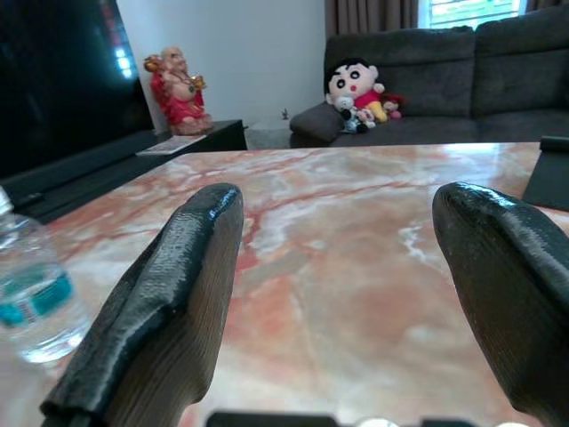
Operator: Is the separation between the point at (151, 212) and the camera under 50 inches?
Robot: Yep.
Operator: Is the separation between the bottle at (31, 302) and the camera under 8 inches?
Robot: Nope.
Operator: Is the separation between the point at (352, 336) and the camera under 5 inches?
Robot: Nope.
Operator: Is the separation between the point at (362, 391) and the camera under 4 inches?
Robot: Nope.
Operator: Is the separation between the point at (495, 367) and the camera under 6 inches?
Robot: Yep.
